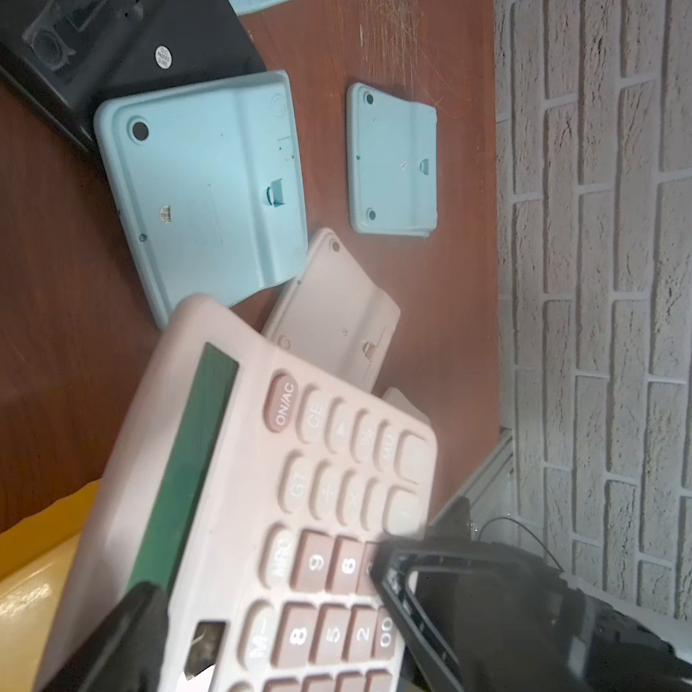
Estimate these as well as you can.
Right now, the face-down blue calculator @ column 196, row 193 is 21 cm from the gripper tips.
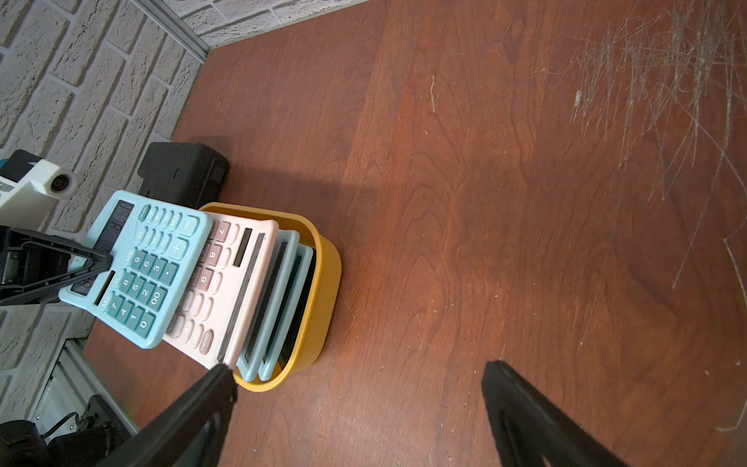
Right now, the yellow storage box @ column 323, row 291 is 17 cm from the gripper tips.
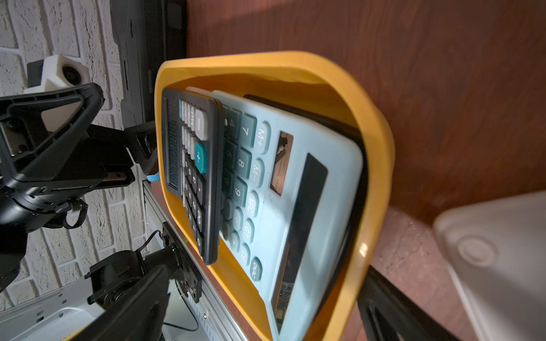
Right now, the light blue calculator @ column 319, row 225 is 4 cm from the gripper tips.
